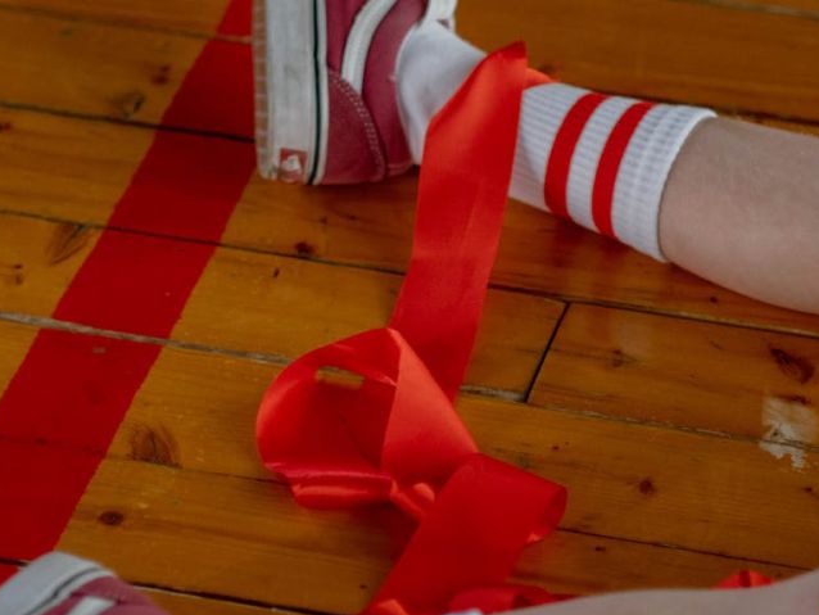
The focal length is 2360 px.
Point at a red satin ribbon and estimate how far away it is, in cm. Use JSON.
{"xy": [421, 384], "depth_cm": 136.8}
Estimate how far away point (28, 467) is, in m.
1.394
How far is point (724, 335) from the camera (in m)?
1.454
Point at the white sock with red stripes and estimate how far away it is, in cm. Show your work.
Pixel: (561, 141)
Endpoints: (399, 62), (661, 188)
Span in pixels = √((661 - 399)² + (188 - 62)²) = 291 px
Real span ≈ 18.2 cm
Distance from the camera = focal length × real span / span in pixels = 2360 × 18.2 / 291 = 147.6 cm
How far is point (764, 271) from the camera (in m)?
1.420
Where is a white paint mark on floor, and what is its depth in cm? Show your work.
Pixel: (788, 429)
Endpoints: (778, 397), (801, 469)
Span in pixels = √((801 - 778)² + (469 - 397)²) = 76 px
Real span ≈ 4.5 cm
Distance from the camera = focal length × real span / span in pixels = 2360 × 4.5 / 76 = 139.7 cm
